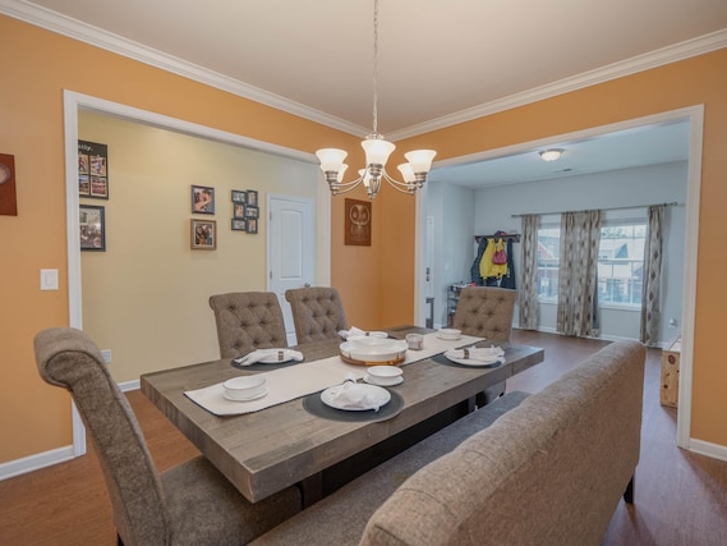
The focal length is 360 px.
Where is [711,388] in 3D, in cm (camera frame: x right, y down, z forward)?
(224, 74, 235)

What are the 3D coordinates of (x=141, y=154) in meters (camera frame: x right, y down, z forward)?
(-2.08, -1.11, 3.41)

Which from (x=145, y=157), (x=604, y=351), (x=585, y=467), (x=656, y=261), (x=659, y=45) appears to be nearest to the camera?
(x=585, y=467)

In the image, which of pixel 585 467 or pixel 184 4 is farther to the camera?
pixel 184 4

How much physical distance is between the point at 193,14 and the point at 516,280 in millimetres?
6151

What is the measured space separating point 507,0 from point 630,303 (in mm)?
5346

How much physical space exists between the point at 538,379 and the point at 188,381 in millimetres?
3460

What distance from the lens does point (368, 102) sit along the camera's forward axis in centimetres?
326

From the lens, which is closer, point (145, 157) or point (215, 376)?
point (215, 376)

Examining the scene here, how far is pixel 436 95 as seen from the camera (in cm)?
309

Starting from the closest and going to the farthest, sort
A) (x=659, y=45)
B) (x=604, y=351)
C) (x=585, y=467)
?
(x=585, y=467) < (x=604, y=351) < (x=659, y=45)

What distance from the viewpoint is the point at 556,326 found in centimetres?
623

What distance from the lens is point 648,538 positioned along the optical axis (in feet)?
5.48

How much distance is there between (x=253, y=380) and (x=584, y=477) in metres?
1.12

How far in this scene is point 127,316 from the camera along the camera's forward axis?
3.37m

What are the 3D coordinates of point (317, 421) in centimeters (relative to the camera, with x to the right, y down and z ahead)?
(-15, 48, 117)

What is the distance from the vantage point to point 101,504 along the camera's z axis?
6.13 ft

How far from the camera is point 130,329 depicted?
11.2 ft

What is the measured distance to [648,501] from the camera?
1922 mm

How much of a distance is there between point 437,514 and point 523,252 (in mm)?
6678

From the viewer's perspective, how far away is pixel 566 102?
2888mm

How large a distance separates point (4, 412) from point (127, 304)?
4.59ft
